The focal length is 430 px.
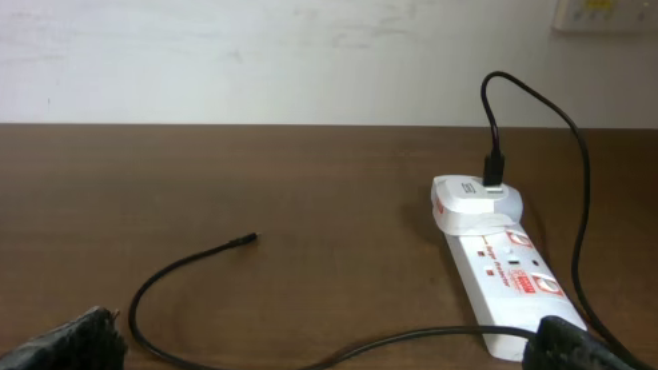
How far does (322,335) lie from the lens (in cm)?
30.7

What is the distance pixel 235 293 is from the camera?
34.0 centimetres

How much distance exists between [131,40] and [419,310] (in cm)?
49.1

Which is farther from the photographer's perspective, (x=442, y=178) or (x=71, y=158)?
(x=71, y=158)

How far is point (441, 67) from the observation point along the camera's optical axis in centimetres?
59.1

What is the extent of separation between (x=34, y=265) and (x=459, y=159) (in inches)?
18.20

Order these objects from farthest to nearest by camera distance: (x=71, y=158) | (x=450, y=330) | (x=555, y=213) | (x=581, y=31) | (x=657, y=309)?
1. (x=581, y=31)
2. (x=71, y=158)
3. (x=555, y=213)
4. (x=657, y=309)
5. (x=450, y=330)

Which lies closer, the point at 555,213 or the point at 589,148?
the point at 555,213

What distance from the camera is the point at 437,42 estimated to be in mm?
573

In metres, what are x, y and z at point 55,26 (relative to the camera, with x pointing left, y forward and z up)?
(0.352, 0.548, 0.205)

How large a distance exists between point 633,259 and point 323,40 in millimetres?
421

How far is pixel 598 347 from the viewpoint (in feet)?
0.248

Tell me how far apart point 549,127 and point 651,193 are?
0.186 m

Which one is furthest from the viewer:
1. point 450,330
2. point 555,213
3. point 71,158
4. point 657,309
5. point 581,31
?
point 581,31

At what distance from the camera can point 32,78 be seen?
0.582m

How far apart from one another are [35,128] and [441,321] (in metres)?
0.592

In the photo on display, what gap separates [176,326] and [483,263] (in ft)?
0.763

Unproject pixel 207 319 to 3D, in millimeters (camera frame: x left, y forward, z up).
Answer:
(88, 317, -98)

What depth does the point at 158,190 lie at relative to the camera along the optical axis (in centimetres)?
47.0

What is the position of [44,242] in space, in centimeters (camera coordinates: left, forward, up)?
(25.7, 38.9, -5.2)

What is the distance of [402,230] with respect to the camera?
16.41 inches

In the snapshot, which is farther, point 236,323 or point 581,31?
point 581,31

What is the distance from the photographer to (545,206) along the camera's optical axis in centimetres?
45.8
